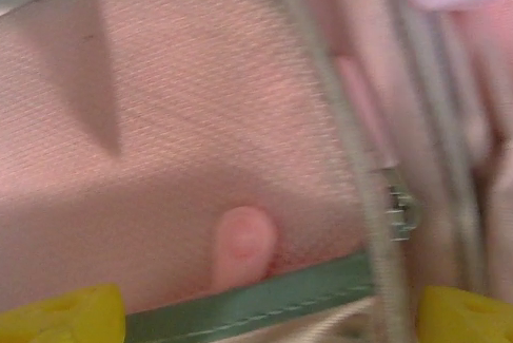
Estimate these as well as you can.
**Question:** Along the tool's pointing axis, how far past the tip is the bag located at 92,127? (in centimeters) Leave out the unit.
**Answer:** 3.4

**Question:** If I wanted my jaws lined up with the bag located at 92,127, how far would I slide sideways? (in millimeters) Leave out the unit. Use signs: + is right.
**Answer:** -47

